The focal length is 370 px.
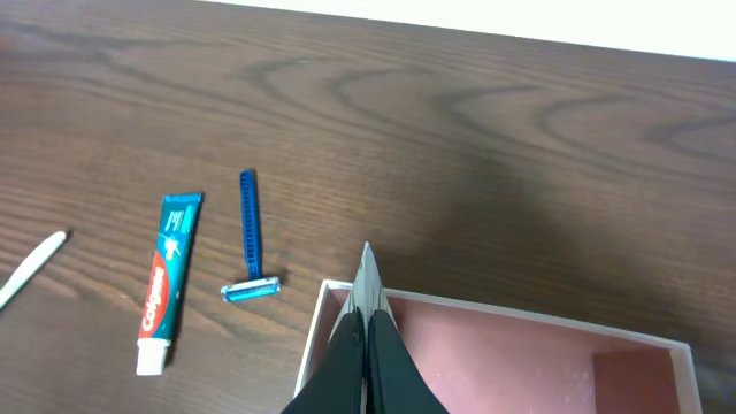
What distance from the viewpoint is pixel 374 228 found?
316 mm

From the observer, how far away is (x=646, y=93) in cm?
35.9

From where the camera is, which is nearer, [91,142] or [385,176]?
[385,176]

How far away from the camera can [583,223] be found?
1.015ft

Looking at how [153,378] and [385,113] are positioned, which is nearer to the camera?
[153,378]

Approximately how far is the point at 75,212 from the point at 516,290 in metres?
0.388

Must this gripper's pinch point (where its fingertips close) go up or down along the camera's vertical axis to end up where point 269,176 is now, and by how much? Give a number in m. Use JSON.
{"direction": "up", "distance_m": 0.061}

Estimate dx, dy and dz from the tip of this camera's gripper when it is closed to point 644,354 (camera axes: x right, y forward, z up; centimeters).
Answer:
(16.5, 12.3, -5.3)

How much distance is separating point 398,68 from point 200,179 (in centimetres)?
22.4

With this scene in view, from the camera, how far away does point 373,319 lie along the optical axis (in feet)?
0.281

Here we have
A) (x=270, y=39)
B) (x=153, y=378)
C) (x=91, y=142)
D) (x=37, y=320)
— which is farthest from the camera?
(x=270, y=39)

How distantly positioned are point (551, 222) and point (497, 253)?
2.18 inches

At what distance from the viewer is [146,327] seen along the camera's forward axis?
270 mm

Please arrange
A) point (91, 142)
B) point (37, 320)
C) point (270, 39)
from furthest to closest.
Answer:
point (270, 39) → point (91, 142) → point (37, 320)

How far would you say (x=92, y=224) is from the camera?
329mm

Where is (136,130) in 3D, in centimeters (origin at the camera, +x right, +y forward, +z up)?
(-22.7, 36.9, 7.5)

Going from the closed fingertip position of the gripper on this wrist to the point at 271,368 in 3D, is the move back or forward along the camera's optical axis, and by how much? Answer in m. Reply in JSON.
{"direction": "forward", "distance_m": 0.180}

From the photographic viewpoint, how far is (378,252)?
12.09 inches

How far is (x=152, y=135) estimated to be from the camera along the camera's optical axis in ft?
1.199

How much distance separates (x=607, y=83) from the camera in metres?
0.366

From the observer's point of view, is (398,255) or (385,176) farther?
(385,176)

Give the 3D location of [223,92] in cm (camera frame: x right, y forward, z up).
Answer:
(-14.5, 38.3, 11.6)

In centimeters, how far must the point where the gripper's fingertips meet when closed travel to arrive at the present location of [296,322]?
20.8

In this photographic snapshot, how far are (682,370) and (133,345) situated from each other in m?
0.357

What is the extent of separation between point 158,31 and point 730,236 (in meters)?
0.591

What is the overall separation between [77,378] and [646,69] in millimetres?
573

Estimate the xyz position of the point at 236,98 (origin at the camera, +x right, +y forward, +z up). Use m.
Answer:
(-0.131, 0.379, 0.109)
